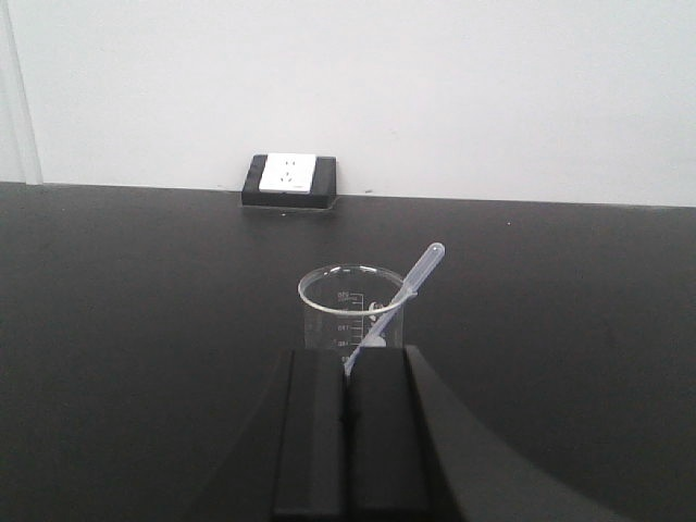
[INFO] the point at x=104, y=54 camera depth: 0.904 m
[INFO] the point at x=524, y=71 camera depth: 0.822 m
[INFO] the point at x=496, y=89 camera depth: 0.837 m
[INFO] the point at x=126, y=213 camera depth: 0.819 m
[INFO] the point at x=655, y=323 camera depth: 0.497 m
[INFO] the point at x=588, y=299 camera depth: 0.542 m
